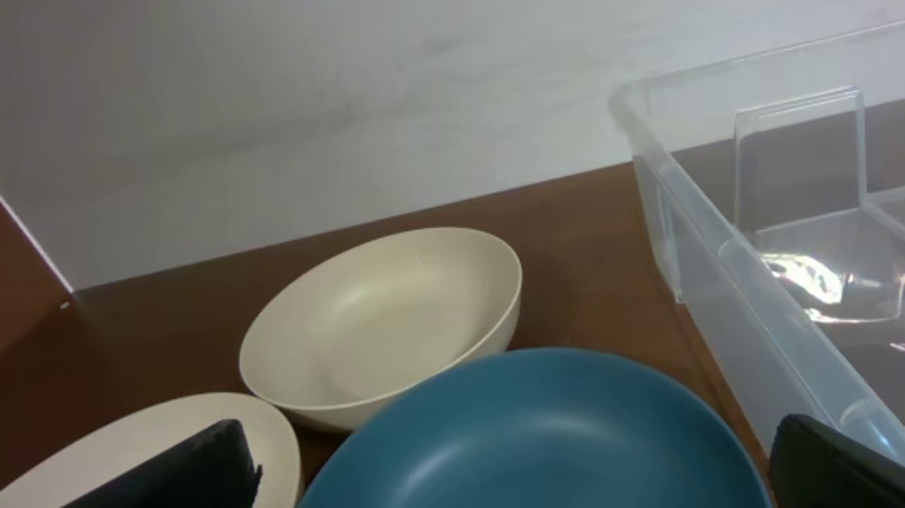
> How far away along the pointing direction is the container at pixel column 842, row 153 from the gripper fingertips? I need it in cm. Format: JSON
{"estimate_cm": 33.5}
> Say whether the arm needs to shift left or right to align with the white bowl at pixel column 403, row 309. Format: JSON
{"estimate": "left"}
> sideways offset the container at pixel column 842, row 153 vs gripper
I need it in cm. Format: JSON Use signs: + is left.
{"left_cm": -24.6}
> Camera distance of the white bowl at pixel column 403, row 309? I need it in cm. Format: JSON
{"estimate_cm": 45.1}
